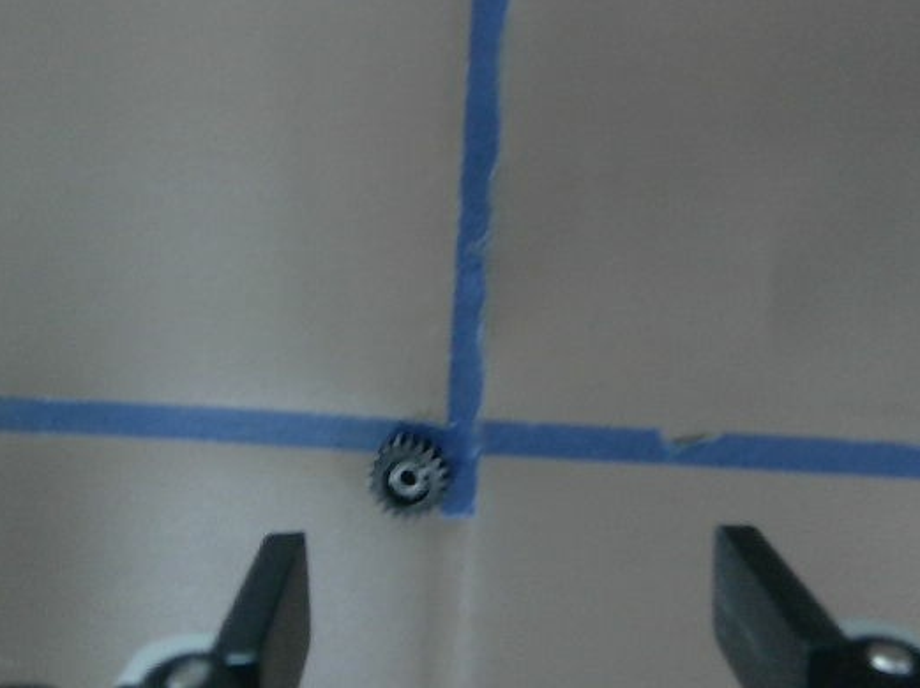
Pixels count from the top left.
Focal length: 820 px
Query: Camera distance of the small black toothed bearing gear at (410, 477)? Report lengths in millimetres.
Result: 238 millimetres
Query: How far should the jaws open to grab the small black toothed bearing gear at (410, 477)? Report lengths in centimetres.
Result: 2.2 centimetres
